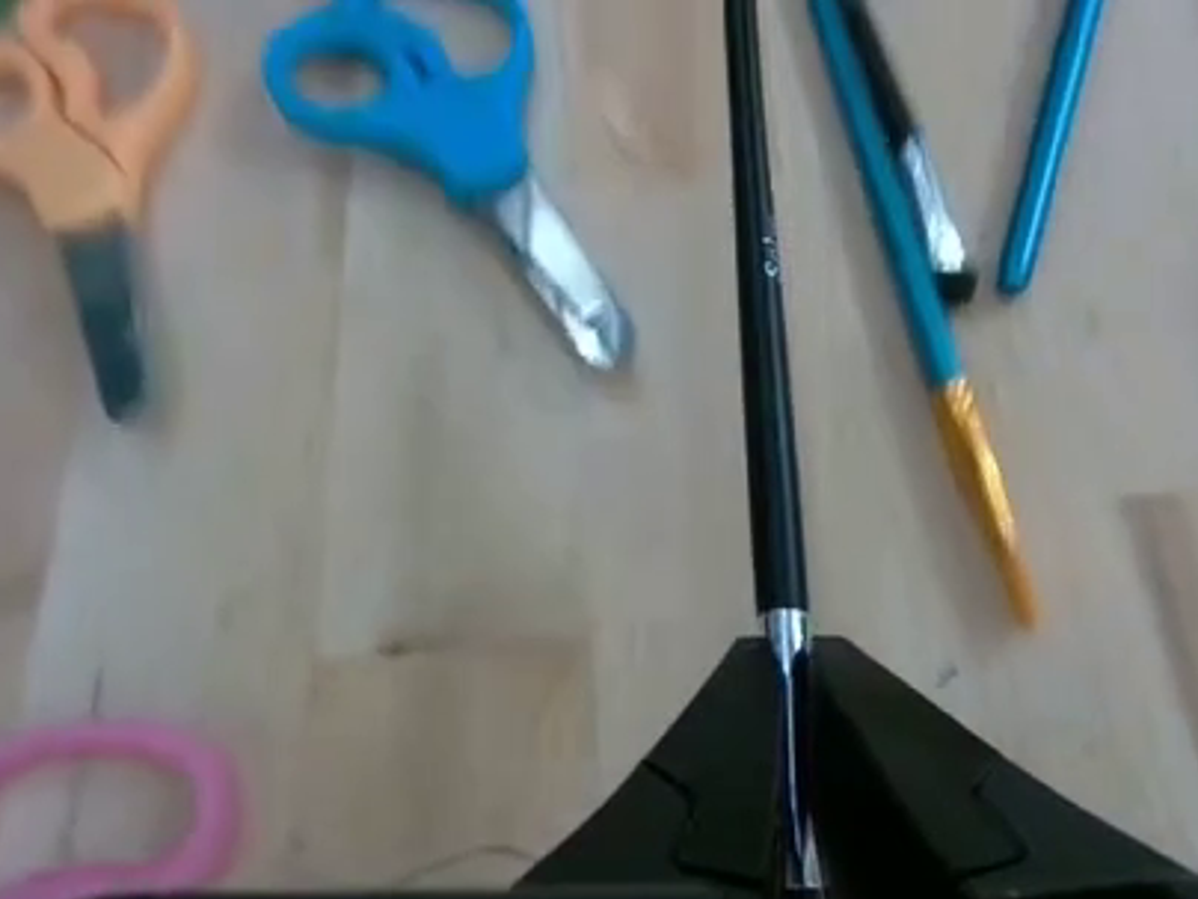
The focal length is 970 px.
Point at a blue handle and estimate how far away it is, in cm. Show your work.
Location: (443, 117)
Endpoints: (274, 103), (523, 103)
Span in pixels = 523 − 274 = 249 px
Physical span ≈ 5.0 cm
Distance from the camera = focal length × physical span / span in pixels = 970 × 5.0 / 249 = 19.5 cm
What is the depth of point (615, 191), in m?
0.19
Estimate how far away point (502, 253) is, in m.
0.18
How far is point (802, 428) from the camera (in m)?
0.17
